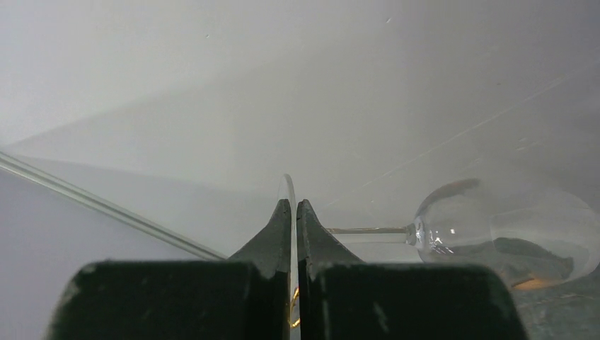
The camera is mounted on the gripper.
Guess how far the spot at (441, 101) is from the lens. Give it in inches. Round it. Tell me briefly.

Measured from the camera, the spot at (441, 101) is 13 inches away.

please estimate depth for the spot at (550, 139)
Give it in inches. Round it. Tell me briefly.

From where the picture was taken, the spot at (550, 139) is about 13 inches away.

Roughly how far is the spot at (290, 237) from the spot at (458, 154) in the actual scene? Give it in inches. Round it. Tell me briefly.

The real-world distance between the spot at (290, 237) and the spot at (458, 154) is approximately 14 inches.

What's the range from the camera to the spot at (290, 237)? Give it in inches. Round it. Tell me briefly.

The spot at (290, 237) is at a depth of 4 inches.

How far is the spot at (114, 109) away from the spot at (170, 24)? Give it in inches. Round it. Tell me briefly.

From the spot at (114, 109) to the spot at (170, 24) it is 9 inches.

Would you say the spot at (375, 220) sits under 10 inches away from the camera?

No

